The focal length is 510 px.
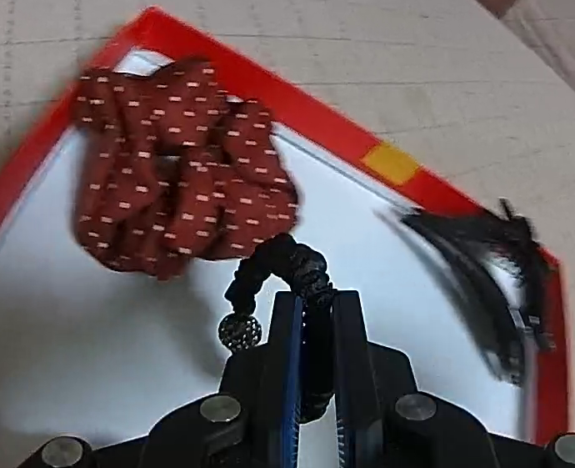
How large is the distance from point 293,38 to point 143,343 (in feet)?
0.655

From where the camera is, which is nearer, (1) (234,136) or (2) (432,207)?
(1) (234,136)

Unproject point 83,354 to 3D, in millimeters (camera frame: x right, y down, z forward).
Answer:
(-67, 41, 158)

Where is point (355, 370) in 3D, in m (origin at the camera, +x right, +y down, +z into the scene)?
(0.012, 0.026, 0.094)

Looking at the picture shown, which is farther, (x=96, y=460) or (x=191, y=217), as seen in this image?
(x=191, y=217)

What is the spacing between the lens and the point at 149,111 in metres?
0.167

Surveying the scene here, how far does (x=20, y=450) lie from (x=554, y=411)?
0.788 feet

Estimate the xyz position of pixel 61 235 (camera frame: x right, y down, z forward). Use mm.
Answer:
(-80, 2, 170)

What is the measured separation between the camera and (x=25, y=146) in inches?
5.95

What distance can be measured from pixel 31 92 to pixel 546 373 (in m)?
0.287

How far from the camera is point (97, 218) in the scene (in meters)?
0.163

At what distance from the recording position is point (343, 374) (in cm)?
9.3

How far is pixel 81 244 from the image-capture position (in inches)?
6.80

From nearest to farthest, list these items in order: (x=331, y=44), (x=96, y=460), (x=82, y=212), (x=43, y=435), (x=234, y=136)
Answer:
(x=96, y=460), (x=43, y=435), (x=82, y=212), (x=234, y=136), (x=331, y=44)

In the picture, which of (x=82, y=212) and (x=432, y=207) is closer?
(x=82, y=212)

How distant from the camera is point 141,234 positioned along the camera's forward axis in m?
0.161

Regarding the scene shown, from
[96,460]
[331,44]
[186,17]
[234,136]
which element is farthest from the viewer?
[331,44]

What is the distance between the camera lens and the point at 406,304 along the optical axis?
23.5cm

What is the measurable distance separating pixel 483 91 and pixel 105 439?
36.2 cm

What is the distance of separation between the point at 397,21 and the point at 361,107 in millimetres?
116

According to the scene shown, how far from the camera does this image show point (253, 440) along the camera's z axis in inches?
3.19

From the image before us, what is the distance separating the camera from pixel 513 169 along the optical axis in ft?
1.140

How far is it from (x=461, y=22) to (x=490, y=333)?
0.977 ft
